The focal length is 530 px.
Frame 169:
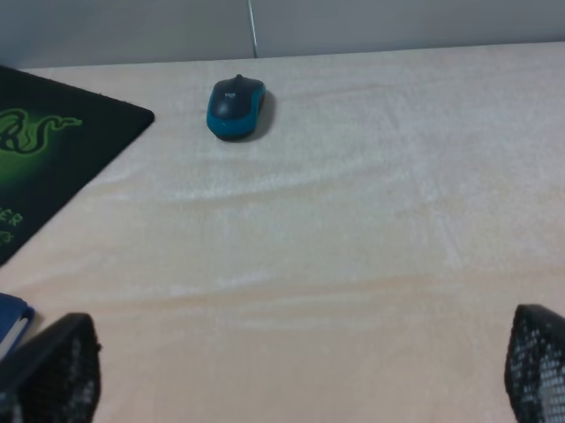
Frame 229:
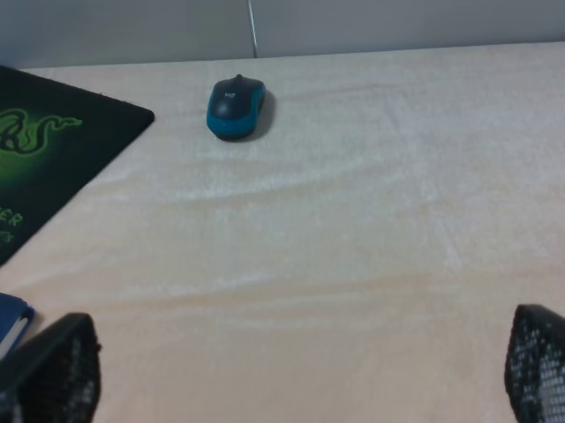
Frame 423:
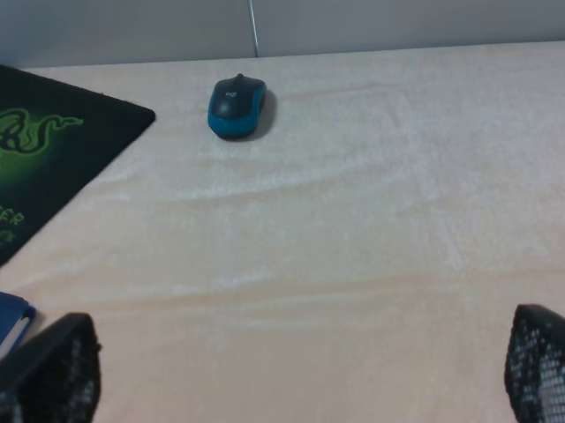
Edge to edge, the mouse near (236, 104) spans 2 inches.
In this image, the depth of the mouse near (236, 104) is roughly 22 inches.
